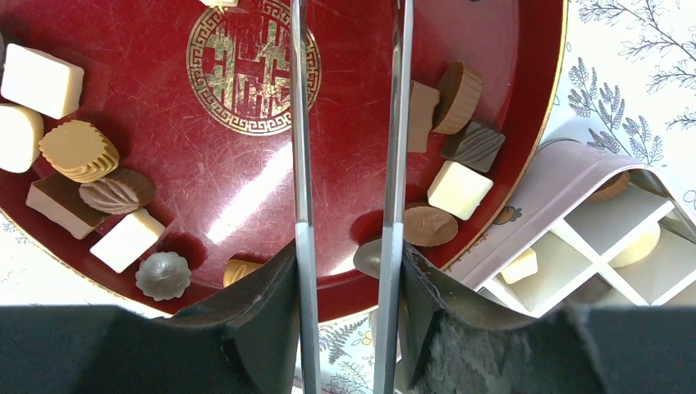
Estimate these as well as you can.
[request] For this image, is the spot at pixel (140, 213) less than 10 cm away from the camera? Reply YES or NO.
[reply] NO
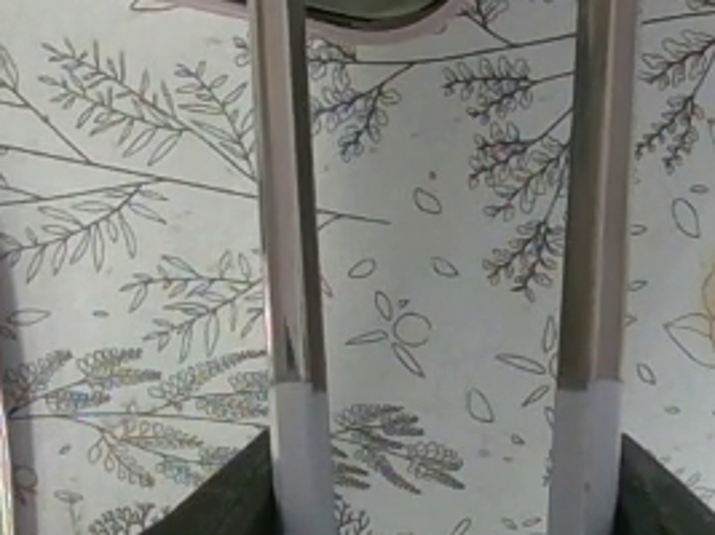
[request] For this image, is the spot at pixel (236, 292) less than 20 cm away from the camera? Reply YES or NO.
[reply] NO
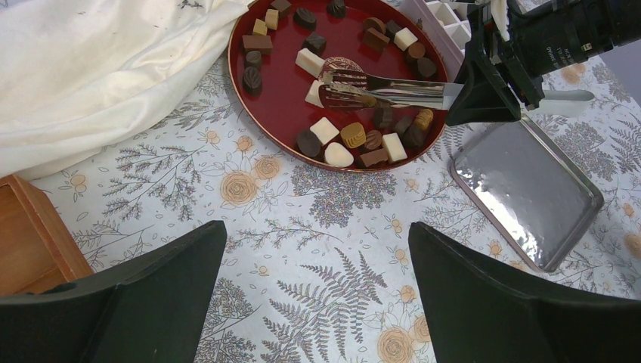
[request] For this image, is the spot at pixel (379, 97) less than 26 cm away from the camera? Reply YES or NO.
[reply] NO
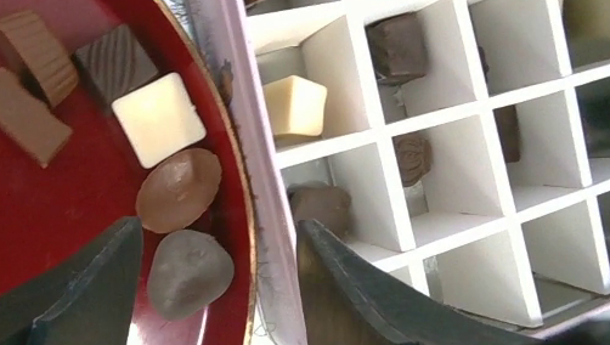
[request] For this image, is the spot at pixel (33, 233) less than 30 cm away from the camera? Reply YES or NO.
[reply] YES
